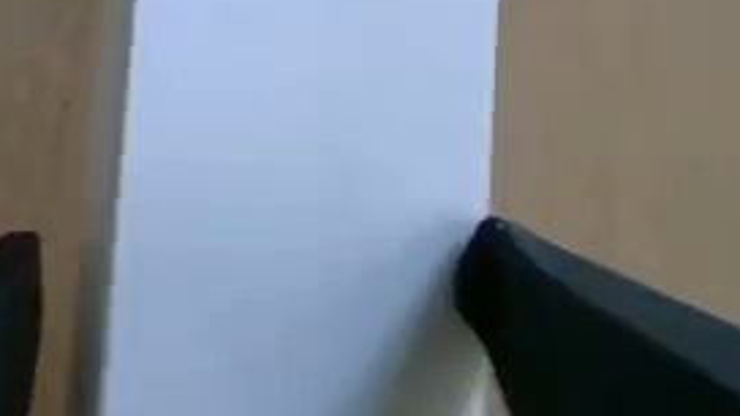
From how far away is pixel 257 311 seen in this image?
101mm

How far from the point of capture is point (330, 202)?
105 mm

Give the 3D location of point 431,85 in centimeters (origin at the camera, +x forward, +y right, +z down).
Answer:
(11.1, 0.7, -1.5)

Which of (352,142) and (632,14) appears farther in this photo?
(632,14)

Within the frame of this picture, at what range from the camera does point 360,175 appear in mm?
106

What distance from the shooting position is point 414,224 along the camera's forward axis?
0.11 meters

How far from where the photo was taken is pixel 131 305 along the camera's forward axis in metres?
0.10

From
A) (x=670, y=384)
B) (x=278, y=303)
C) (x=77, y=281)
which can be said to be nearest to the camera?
(x=670, y=384)

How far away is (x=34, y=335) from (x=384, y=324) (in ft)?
0.13

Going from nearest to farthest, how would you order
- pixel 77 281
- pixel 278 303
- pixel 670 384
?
1. pixel 670 384
2. pixel 278 303
3. pixel 77 281

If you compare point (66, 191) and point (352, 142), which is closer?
point (352, 142)

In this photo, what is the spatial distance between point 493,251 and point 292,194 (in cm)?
2.4

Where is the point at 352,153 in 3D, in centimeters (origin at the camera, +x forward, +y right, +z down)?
(10.6, -0.2, -0.7)

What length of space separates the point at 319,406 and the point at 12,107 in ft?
0.25

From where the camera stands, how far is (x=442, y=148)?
112 mm

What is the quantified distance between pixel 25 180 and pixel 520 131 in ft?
0.26

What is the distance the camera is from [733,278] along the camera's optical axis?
142 mm

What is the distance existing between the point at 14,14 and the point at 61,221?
0.04 m

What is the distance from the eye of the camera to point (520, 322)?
0.329 feet

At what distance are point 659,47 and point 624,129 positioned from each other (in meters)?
0.01

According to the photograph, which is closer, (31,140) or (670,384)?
(670,384)

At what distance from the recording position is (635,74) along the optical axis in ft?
0.48

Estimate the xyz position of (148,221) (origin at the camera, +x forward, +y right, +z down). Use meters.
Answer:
(0.096, -0.025, 0.002)
